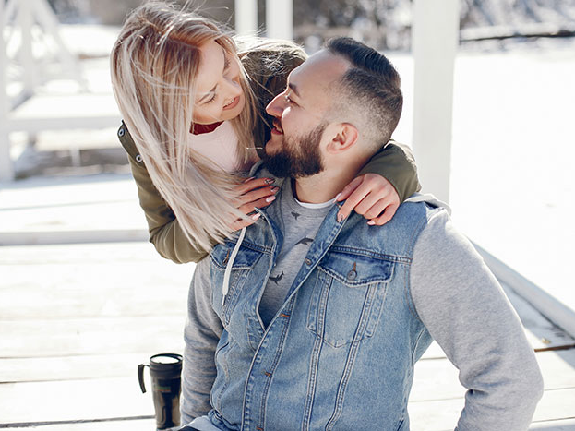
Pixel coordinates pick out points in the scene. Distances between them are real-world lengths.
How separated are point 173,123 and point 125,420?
3.01ft

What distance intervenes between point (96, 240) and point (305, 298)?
2272 millimetres

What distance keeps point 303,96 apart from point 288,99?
0.04m

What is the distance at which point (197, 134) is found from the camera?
1.66 m

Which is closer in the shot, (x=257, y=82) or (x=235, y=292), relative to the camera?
(x=235, y=292)

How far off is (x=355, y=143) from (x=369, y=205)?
0.15 meters

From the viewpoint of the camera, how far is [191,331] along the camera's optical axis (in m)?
1.59

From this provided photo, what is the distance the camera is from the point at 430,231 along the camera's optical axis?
1203 millimetres

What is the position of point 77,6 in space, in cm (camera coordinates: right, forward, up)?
(-426, 1431, 423)

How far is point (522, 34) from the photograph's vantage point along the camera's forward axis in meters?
11.7

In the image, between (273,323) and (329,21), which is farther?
(329,21)

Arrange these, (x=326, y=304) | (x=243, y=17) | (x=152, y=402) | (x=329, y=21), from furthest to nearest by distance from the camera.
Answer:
(x=329, y=21) > (x=243, y=17) > (x=152, y=402) > (x=326, y=304)

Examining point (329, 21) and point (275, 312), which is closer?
point (275, 312)

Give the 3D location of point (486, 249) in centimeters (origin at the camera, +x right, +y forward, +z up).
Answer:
(86, 303, -15)

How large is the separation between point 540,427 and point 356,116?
1056mm

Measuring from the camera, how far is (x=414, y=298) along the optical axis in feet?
3.97

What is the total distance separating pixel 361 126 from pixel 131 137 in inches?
21.9

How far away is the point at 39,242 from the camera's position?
3.30m

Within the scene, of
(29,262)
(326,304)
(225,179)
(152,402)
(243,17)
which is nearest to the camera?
(326,304)

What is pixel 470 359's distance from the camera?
3.85ft

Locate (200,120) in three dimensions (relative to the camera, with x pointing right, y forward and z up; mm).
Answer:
(-200, 1627, 219)

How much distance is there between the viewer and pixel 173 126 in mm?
1451

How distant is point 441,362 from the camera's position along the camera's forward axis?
7.25 feet
